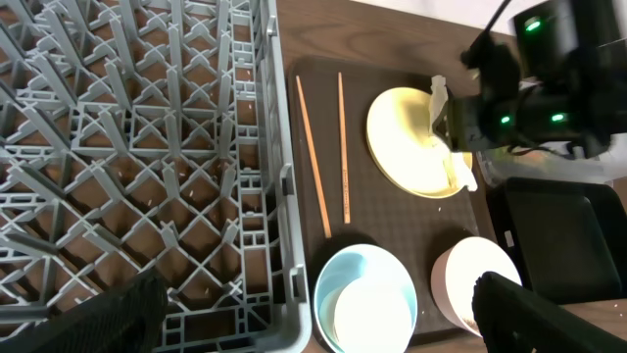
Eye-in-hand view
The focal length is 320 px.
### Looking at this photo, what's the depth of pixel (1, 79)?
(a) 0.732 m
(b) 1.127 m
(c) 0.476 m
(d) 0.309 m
(d)

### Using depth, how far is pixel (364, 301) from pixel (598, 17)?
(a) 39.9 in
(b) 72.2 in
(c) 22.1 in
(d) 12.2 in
(d)

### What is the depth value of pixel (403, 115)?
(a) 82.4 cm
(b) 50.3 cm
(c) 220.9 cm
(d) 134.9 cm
(b)

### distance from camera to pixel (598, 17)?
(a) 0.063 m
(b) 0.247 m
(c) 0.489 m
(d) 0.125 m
(b)

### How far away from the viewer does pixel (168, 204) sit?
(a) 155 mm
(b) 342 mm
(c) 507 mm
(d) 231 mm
(b)

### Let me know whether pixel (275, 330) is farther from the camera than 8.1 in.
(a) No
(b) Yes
(b)

